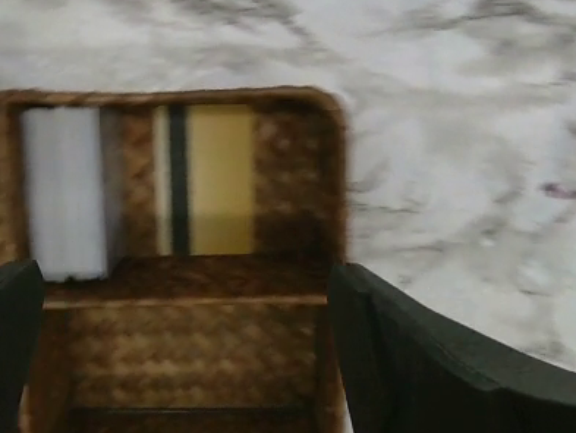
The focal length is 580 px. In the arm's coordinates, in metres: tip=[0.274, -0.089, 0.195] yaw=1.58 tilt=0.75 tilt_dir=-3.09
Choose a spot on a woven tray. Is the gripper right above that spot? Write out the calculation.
Woven tray: pixel (183, 375)
Going straight down, the gripper lands at: (209, 195)
Error right in the picture ≈ -0.015 m
Error up in the picture ≈ -0.108 m
Picture right, in the arm's axes = (cos(yaw), sin(yaw)) = (cos(1.58), sin(1.58)) = (-0.009, 1.000)
Picture up, in the arm's axes = (-sin(yaw), cos(yaw)) = (-1.000, -0.009)
Move = error right × picture right + error up × picture up = -0.015 × (-0.009, 1.000) + (-0.108) × (-1.000, -0.009) = (0.108, -0.014) m
New position = tip + move = (0.274, -0.089) + (0.108, -0.014) = (0.382, -0.103) m
Distance to move = √(0.108² + (-0.014)²) = 0.109 m
Lined up (within 0.02 m)? 0.109 ≥ 0.02, so no
